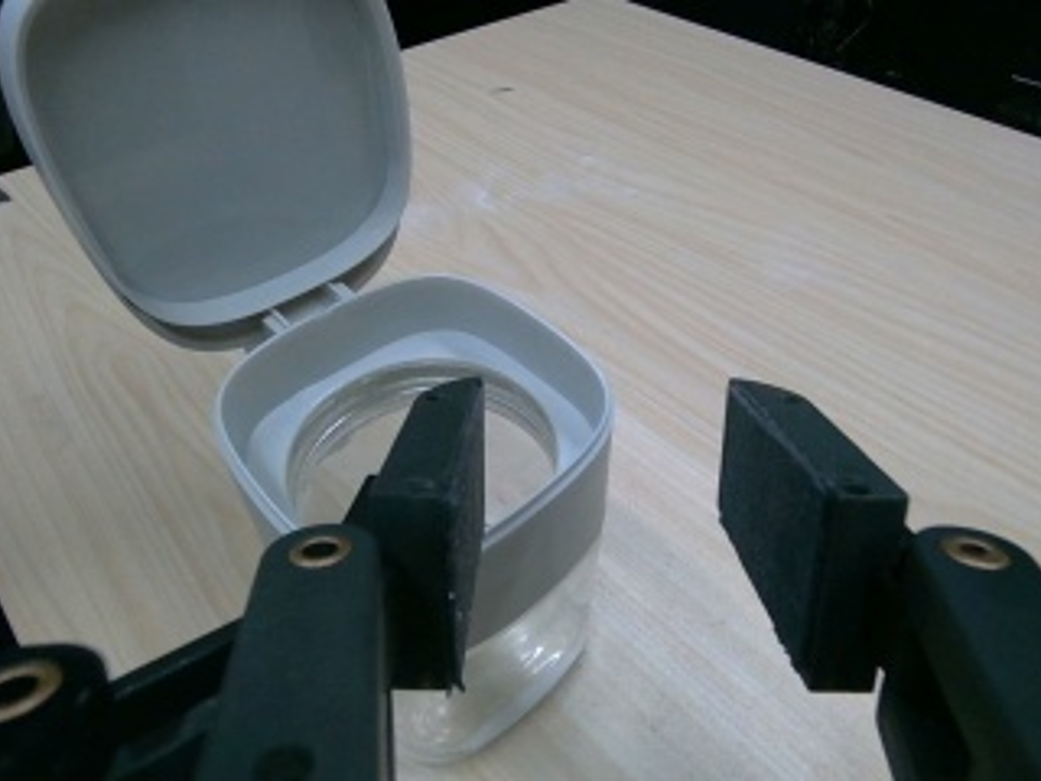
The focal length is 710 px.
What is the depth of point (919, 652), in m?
0.070
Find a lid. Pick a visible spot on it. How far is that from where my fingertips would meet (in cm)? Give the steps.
Where the fingertips would meet: at (601, 431), depth ≈ 11.2 cm
Lid: at (209, 112), depth ≈ 14.9 cm
Forward = object depth - fingertip depth = 14.9 - 11.2 = 3.7 cm
Right of the fingertips ≈ -8.0 cm
Down from the fingertips ≈ -6.5 cm
Total distance = √(forward² + right² + down²) = √(3.7² + (-8.0)² + (-6.5)²) = 11.0 cm
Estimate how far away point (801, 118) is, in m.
0.477
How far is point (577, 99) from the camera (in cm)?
49.3
